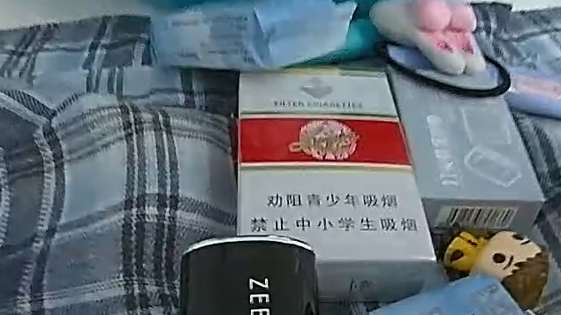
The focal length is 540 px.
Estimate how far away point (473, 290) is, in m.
0.135
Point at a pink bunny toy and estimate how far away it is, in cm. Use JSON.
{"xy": [429, 25], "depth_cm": 20.1}
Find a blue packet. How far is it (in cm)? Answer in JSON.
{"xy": [277, 28], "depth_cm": 17.1}
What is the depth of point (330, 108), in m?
0.183
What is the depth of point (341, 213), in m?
0.153
